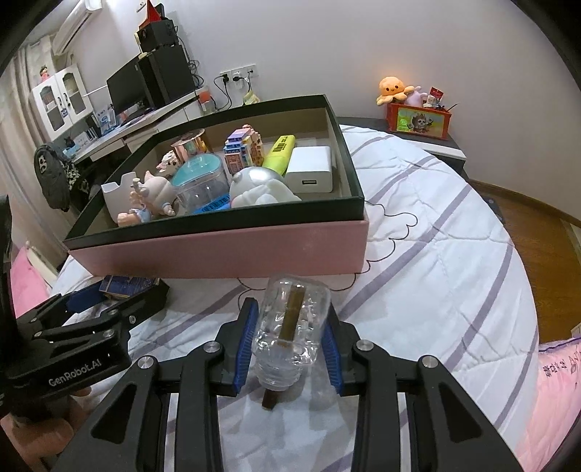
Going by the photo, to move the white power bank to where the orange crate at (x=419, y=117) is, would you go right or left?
Right.
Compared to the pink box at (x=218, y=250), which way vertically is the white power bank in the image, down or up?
Up.
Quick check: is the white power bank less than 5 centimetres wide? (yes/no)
Yes.
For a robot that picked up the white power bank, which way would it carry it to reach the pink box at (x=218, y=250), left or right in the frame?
Left.
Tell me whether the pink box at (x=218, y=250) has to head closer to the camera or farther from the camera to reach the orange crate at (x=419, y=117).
Farther.
